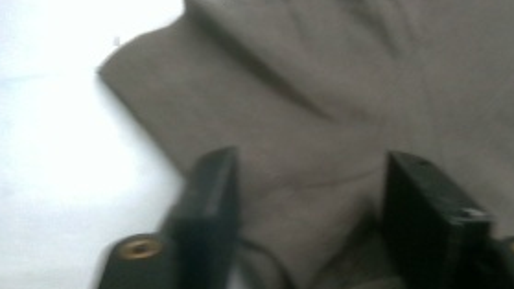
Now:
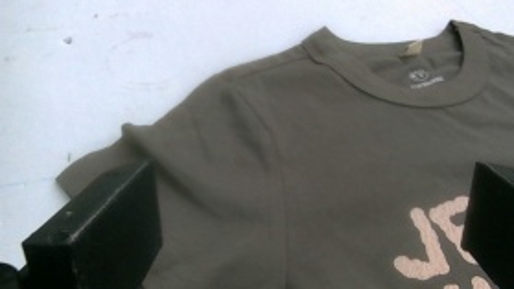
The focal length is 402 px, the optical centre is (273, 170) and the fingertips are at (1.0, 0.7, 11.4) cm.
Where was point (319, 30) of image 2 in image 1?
out of view
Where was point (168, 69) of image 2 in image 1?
out of view
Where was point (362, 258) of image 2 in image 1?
out of view
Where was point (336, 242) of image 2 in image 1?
out of view
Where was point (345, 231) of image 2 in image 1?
out of view
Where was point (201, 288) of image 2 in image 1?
[318, 228]
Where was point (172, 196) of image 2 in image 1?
[259, 88]
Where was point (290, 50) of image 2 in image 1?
out of view
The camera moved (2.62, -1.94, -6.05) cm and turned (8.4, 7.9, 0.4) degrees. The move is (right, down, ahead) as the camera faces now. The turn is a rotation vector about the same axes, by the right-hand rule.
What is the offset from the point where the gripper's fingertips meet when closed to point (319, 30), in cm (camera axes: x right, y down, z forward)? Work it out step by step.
In image 1: out of view, so can't triangulate
Depth by eye: about 28.4 cm
Right of the camera = (x - centre x) * depth / focal length = (319 - 273) * 28.4 / 402 = 3.2 cm
Down from the camera = (y - centre y) * depth / focal length = (30 - 170) * 28.4 / 402 = -9.9 cm
From the fingertips = (right, down, depth) - fingertips = (3.2, -9.9, 28.4) - (1.0, 0.7, 11.4) = (2.2, -10.6, 17.0) cm
Would closing now pinch that exact spot? no
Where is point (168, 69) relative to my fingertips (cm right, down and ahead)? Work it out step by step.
In image 1: out of view, so can't triangulate
Depth by eye: about 25.3 cm
Right of the camera = (x - centre x) * depth / focal length = (168 - 273) * 25.3 / 402 = -6.6 cm
Down from the camera = (y - centre y) * depth / focal length = (69 - 170) * 25.3 / 402 = -6.4 cm
From the fingertips = (right, down, depth) - fingertips = (-6.6, -6.4, 25.3) - (1.0, 0.7, 11.4) = (-7.6, -7.1, 13.9) cm
Would closing now pinch that exact spot? no
